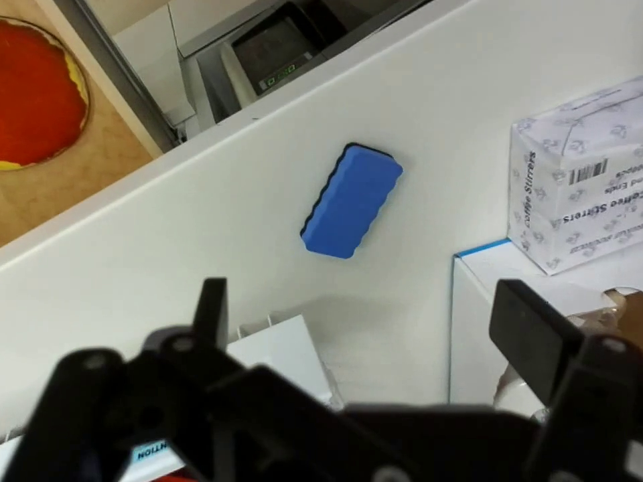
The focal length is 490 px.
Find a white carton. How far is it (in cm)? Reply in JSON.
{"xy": [474, 335], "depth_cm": 54.6}
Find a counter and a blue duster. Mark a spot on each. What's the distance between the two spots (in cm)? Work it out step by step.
Counter: pixel (155, 242), depth ≈ 44.6 cm
Blue duster: pixel (351, 200), depth ≈ 43.5 cm
Difference across the image ≈ 18.0 cm
Depth difference = 44.6 − 43.5 = 1.1 cm
Distance = √(difference across the image² + depth difference²) = √(18.0² + 1.1²) = 18.0 cm
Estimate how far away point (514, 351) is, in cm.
14.5
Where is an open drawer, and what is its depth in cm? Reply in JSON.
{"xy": [49, 187], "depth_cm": 56.8}
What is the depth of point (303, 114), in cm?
40.2
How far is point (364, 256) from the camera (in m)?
0.505
